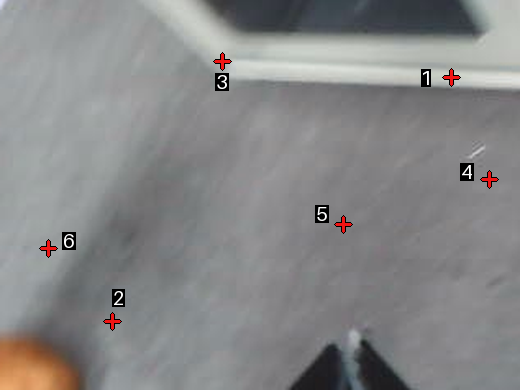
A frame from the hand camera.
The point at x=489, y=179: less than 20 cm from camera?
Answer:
No.
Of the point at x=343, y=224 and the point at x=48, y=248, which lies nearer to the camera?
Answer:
point at x=343, y=224
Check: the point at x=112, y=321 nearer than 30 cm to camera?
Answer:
No.
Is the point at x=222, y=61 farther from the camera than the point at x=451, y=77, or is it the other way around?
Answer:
point at x=222, y=61
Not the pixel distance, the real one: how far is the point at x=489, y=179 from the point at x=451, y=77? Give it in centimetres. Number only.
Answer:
7.4
